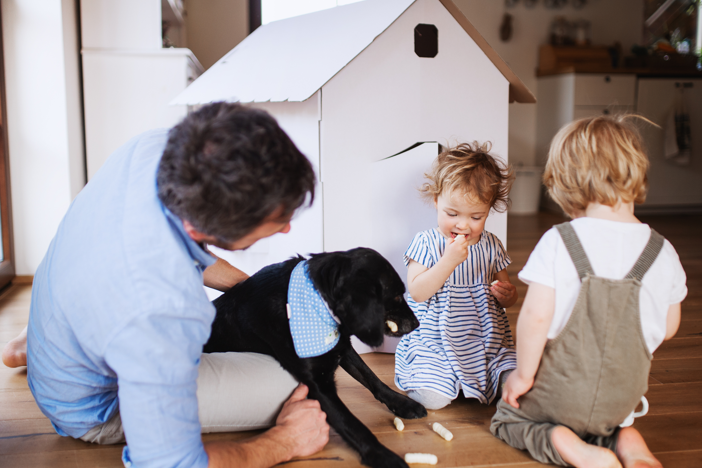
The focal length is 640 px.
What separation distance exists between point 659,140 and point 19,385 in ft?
13.7

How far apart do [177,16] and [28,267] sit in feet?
5.55

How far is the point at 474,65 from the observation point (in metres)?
1.73

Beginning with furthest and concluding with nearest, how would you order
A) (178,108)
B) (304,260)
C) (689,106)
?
1. (689,106)
2. (178,108)
3. (304,260)

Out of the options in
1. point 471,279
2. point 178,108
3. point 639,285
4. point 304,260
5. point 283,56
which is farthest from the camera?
point 178,108

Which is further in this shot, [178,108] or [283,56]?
[178,108]

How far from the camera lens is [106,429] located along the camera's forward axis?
114 centimetres

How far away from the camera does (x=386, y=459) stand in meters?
1.07

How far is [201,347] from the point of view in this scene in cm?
87

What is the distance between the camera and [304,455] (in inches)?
44.0

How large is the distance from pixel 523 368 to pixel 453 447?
210mm

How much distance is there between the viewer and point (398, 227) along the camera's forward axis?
1698mm

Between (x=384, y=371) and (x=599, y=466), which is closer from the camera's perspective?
(x=599, y=466)

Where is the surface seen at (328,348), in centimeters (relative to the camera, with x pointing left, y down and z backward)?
(4, 20, -114)

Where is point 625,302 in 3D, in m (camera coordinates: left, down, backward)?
(-0.44, 0.11, -1.03)

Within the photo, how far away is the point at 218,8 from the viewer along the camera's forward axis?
13.7 ft

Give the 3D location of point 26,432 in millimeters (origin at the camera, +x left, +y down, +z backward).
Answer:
(624, 382, -1236)

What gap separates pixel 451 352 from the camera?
55.8 inches

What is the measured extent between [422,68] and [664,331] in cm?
93

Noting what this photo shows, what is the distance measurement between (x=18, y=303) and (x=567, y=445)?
1.85 m

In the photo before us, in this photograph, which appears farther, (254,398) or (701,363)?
(701,363)

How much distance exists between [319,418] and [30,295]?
1501mm

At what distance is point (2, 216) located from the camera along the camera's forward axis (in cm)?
245
